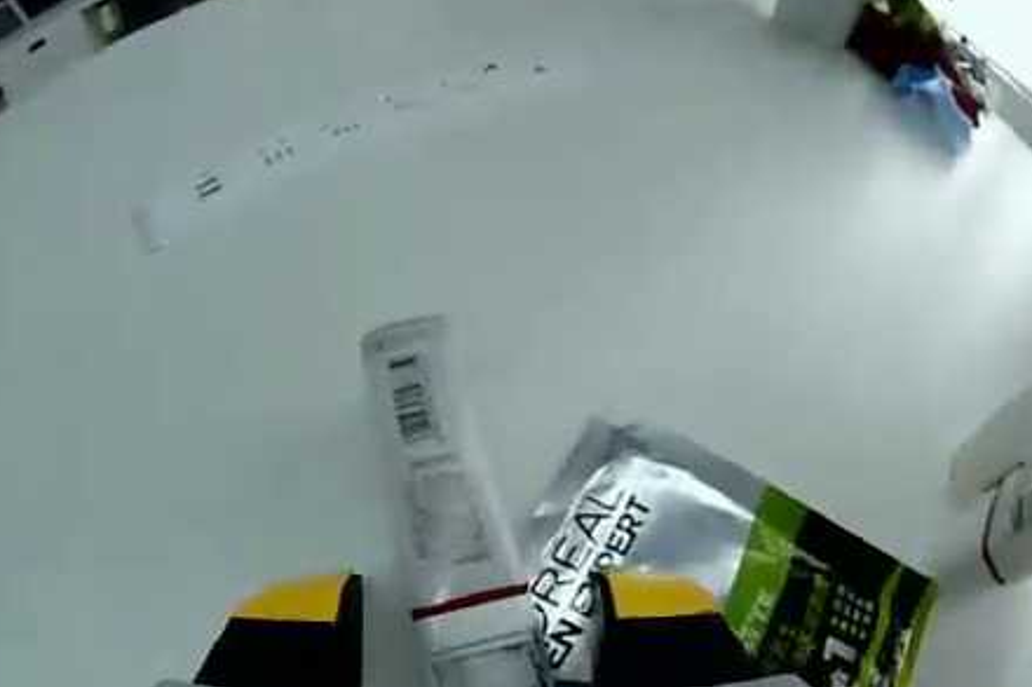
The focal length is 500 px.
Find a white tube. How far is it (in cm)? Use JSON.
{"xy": [456, 549], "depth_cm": 10.6}
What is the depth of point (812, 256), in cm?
20.2
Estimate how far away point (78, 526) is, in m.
0.130
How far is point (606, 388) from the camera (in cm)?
16.2
